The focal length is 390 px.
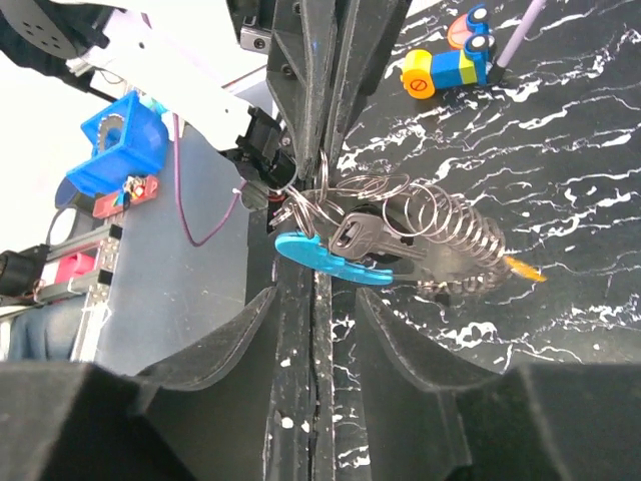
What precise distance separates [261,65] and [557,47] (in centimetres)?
55.7

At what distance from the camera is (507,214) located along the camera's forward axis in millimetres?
459

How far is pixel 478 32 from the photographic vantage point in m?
0.51

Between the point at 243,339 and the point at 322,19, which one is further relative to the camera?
the point at 322,19

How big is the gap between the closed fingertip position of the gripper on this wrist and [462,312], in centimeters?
34.3

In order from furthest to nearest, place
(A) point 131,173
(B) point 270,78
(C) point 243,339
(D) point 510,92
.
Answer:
(A) point 131,173, (D) point 510,92, (B) point 270,78, (C) point 243,339

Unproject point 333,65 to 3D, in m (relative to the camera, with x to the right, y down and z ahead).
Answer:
(0.005, -0.072, 0.157)

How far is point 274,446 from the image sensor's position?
20.05 inches

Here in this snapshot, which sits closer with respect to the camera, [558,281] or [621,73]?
[558,281]

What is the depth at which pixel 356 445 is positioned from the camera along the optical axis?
45.4cm

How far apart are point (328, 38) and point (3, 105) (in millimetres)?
2587

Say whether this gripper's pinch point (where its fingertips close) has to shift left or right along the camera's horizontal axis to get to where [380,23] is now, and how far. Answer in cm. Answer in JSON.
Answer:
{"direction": "right", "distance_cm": 2.5}

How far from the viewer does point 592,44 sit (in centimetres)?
48.0

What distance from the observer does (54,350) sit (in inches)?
33.83

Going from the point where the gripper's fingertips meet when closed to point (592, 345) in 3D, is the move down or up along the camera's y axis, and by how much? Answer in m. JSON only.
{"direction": "down", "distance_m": 0.077}

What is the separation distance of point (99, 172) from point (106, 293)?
0.898ft

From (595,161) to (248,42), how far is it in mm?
410

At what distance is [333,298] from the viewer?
21.27 inches

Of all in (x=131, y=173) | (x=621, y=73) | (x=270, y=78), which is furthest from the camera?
(x=131, y=173)

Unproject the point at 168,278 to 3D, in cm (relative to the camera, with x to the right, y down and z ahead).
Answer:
(-28.8, 6.3, 74.1)

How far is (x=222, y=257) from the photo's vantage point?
2.246ft

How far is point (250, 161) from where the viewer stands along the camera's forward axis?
559 millimetres

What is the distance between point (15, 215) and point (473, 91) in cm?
248.6

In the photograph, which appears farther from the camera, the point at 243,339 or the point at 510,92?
the point at 510,92

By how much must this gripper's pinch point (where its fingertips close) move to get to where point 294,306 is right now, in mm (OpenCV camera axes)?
(-36, 70, 424)

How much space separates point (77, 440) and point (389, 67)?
696mm

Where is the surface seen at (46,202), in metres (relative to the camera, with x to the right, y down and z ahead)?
(-1.594, -0.241, 2.256)
